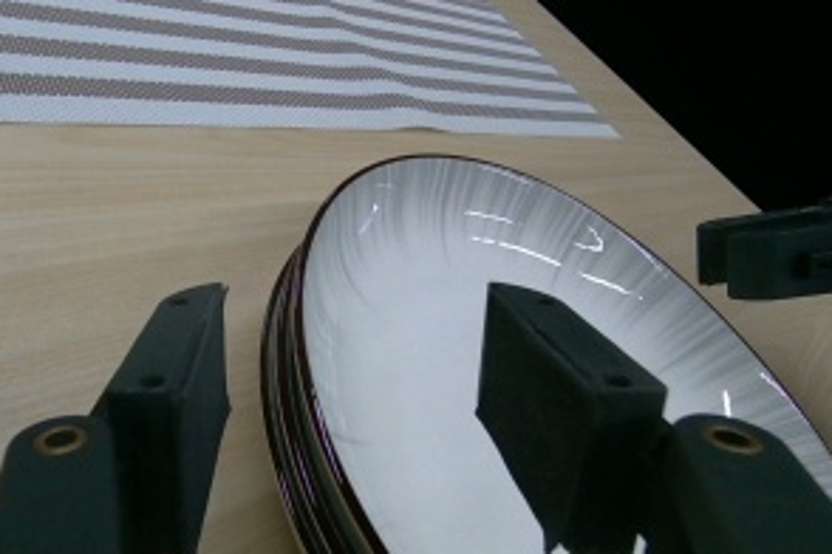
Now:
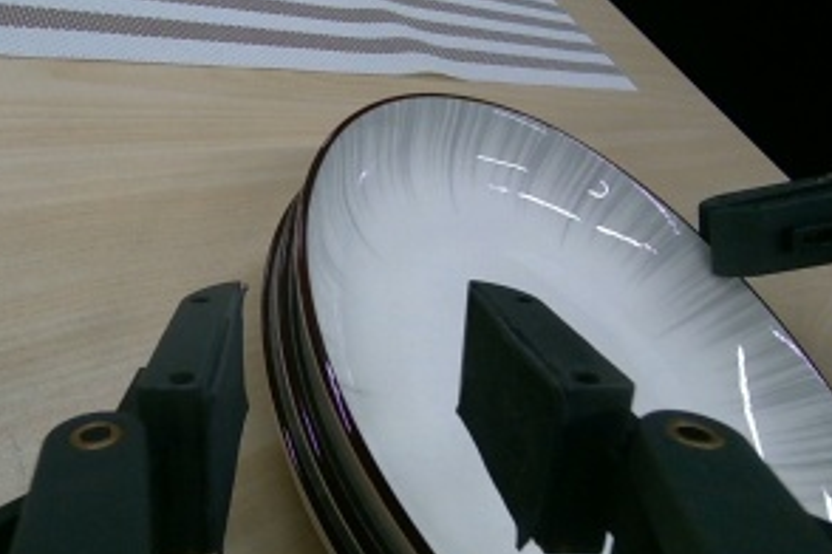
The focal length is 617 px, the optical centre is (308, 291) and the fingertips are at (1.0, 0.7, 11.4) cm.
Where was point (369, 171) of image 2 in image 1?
[364, 227]
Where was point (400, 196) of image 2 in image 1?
[394, 250]
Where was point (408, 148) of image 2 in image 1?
[402, 205]
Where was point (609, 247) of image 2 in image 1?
[597, 294]
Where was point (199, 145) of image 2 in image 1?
[200, 203]
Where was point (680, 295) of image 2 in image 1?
[667, 339]
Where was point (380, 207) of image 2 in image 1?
[374, 262]
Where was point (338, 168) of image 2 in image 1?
[335, 224]
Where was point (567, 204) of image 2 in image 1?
[555, 254]
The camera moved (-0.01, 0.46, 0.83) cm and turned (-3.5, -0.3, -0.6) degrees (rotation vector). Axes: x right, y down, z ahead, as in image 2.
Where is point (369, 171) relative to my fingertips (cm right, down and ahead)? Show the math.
Same point in image 1: (364, 227)
Lens distortion: small, but the parallax is too slight for a reliable depth
Depth by eye ~ 17.5 cm
Right of the camera = (x - centre x) * depth / focal length = (369 - 308) * 17.5 / 617 = 1.7 cm
Down from the camera = (y - centre y) * depth / focal length = (171 - 291) * 17.5 / 617 = -3.4 cm
Offset = (right, down, depth) - fingertips = (1.7, -3.4, 17.5) - (1.0, 0.7, 11.4) = (0.7, -4.1, 6.1) cm
Between the fingers? no
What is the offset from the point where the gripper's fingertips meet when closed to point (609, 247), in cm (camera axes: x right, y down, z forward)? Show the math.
Same point in image 1: (597, 294)
Lens distortion: small, but the parallax is too slight for a reliable depth
Depth by eye ~ 21.4 cm
Right of the camera = (x - centre x) * depth / focal length = (609 - 308) * 21.4 / 617 = 10.4 cm
Down from the camera = (y - centre y) * depth / focal length = (247 - 291) * 21.4 / 617 = -1.5 cm
Offset = (right, down, depth) - fingertips = (10.4, -1.5, 21.4) - (1.0, 0.7, 11.4) = (9.4, -2.2, 10.0) cm
Between the fingers? no
